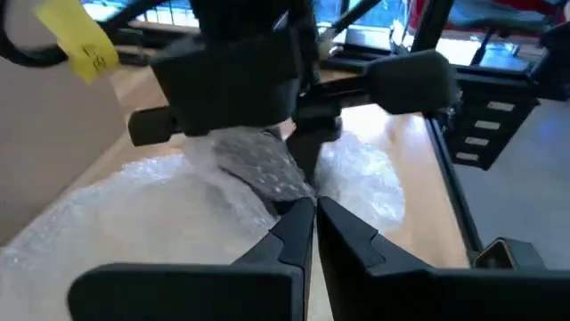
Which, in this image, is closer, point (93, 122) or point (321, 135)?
point (321, 135)

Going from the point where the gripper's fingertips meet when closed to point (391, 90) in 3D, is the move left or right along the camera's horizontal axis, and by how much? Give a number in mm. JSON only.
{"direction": "right", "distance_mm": 43}

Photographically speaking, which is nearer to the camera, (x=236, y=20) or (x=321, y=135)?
(x=236, y=20)

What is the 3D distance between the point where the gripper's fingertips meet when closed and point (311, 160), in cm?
7.3

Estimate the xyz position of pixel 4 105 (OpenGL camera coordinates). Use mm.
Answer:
(-239, 49, -242)

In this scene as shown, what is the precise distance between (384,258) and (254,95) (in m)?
0.079

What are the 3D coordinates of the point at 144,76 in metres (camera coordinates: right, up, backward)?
(-0.277, 0.170, -0.556)

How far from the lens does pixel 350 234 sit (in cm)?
7.6

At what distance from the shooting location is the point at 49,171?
0.964 ft

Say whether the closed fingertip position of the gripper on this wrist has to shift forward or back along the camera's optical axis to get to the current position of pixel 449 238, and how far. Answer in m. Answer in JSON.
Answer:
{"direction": "forward", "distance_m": 0.200}

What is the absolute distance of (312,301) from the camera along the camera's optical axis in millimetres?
249

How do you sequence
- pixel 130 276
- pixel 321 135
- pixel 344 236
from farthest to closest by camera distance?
pixel 321 135 > pixel 344 236 > pixel 130 276

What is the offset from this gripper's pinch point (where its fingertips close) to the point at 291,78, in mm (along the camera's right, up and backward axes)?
(-8, 52, -3)

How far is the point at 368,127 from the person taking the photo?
0.459 m

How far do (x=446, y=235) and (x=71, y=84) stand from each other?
1.421 ft

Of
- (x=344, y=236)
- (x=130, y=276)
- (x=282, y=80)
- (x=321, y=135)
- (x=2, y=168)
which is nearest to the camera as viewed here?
(x=130, y=276)

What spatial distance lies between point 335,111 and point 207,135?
7.8 centimetres

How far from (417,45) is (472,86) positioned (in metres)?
0.149

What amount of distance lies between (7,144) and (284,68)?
28.1 cm

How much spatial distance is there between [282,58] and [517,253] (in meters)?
0.247

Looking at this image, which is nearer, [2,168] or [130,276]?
[130,276]

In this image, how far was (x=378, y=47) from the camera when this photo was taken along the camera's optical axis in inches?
25.04

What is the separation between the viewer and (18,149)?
0.258 metres

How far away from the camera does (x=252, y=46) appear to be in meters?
0.107

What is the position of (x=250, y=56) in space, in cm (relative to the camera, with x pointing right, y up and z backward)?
(-1.4, 4.0, -10.9)

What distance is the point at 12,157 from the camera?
255 millimetres

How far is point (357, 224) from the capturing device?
3.24 inches
